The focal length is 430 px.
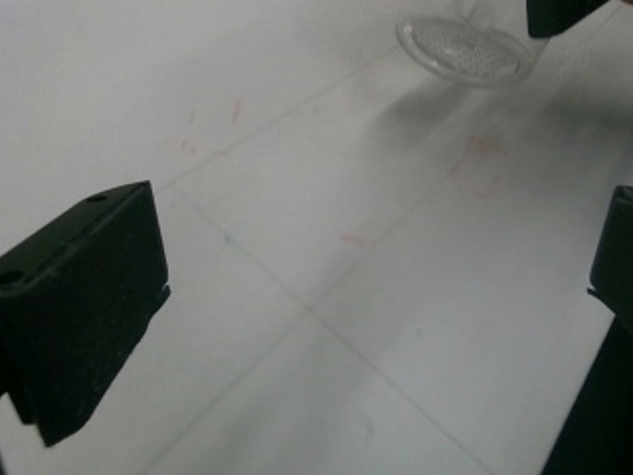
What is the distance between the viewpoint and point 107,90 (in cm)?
24.5

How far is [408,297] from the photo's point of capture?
0.630 feet

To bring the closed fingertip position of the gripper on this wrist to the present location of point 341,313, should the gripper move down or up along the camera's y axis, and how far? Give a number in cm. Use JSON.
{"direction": "down", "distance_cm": 3.7}

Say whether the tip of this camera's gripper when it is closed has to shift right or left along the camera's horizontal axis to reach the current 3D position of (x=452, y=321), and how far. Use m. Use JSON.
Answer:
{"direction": "right", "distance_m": 0.047}

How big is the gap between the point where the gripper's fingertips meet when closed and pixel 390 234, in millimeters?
106

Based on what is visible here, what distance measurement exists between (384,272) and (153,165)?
125mm

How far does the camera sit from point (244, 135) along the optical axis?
0.24 meters

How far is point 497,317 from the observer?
19.0 centimetres

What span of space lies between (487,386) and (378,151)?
13.5 cm

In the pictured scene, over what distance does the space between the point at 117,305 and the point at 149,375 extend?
0.338 feet

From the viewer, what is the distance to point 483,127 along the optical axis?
26.3 centimetres

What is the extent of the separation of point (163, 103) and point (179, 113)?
1.2 centimetres

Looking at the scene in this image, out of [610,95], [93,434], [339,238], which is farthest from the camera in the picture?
[610,95]

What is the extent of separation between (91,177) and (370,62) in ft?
0.60

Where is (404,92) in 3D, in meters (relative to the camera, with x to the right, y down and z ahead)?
(0.057, -0.094, 0.273)

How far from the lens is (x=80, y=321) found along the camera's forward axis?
0.216 ft

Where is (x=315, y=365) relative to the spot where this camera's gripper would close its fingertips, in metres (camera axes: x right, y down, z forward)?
(-0.014, 0.055, 0.064)

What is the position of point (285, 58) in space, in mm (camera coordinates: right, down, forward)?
(-19, -115, 277)

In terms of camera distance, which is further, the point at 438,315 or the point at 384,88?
the point at 384,88

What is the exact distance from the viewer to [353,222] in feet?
0.70

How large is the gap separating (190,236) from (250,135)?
0.07 m

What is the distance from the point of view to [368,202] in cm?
22.0

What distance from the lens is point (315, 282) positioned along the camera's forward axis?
192 mm

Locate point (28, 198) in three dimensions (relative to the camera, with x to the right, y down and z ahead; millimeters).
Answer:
(-127, -17, 201)

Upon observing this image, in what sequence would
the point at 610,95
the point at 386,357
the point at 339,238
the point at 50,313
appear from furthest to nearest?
the point at 610,95, the point at 339,238, the point at 386,357, the point at 50,313

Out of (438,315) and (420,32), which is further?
(420,32)

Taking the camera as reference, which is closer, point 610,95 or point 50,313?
point 50,313
